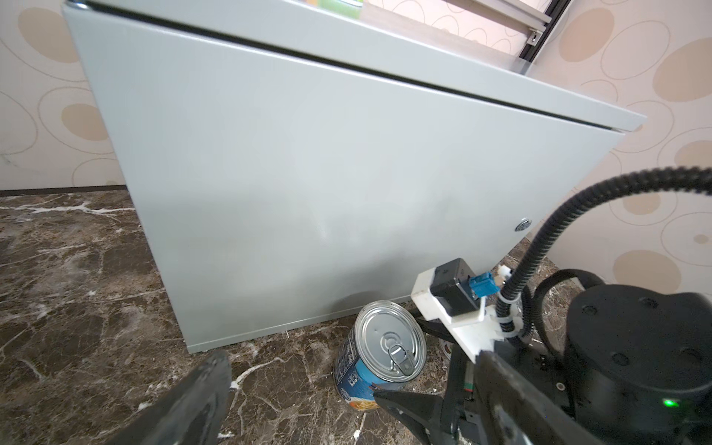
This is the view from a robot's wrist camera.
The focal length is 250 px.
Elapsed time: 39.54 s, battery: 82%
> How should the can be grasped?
Around its sides, keeping it upright.
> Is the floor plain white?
No, the floor is dark brown with a marbled pattern.
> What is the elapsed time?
The elapsed time is 39.54 s.
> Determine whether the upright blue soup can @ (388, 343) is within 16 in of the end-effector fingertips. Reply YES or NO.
YES.
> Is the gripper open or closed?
Open.
